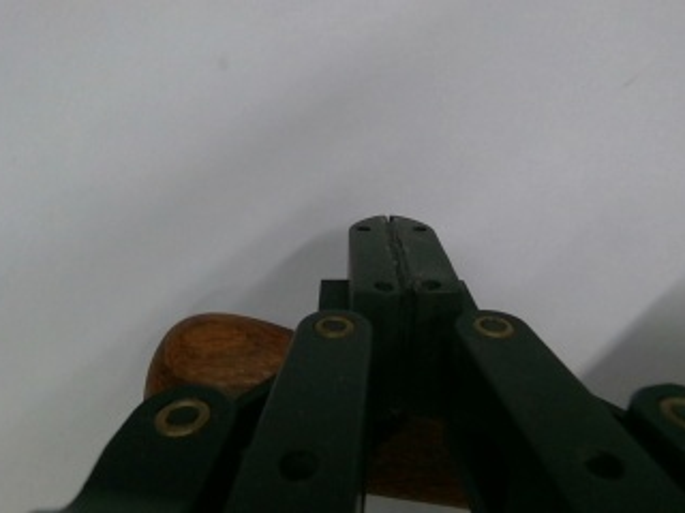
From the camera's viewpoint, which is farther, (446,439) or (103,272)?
(103,272)

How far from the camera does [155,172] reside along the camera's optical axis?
0.397 feet

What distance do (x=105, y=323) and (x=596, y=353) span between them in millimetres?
119

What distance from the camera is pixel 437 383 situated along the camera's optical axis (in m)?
0.084

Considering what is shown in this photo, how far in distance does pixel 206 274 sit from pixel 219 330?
26 millimetres

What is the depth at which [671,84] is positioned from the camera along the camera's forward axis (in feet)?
0.410

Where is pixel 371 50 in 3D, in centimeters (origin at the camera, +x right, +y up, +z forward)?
(0.8, 5.7, 12.8)

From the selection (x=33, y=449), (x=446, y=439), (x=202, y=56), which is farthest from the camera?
(x=202, y=56)

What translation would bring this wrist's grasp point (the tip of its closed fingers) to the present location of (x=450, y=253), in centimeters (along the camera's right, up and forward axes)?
(1.4, 0.3, 0.5)

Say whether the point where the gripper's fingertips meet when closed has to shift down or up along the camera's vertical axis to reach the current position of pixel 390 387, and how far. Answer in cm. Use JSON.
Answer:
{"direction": "down", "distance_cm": 2.2}

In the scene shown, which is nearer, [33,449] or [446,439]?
[446,439]

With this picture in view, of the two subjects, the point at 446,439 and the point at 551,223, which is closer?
the point at 446,439

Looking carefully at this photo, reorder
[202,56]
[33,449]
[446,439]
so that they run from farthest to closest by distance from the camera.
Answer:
[202,56] > [33,449] > [446,439]

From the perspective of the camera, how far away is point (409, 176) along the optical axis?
12.0 centimetres

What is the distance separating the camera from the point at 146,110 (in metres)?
0.125

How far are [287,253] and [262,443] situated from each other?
6.8 cm

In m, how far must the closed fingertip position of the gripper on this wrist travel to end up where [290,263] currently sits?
0.026

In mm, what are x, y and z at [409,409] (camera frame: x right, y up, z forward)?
(12, -28, 84)

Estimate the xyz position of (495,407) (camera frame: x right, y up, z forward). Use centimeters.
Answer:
(2.0, -2.0, 6.1)

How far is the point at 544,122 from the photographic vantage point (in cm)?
12.3

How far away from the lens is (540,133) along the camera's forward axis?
0.122 meters

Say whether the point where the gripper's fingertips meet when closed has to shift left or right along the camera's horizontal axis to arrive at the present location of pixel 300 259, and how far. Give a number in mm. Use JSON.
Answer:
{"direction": "left", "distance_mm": 23}

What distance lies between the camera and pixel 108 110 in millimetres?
125

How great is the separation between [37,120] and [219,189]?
53mm

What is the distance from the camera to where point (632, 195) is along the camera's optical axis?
0.118 metres

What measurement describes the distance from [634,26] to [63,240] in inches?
6.49

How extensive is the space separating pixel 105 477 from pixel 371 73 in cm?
11.1
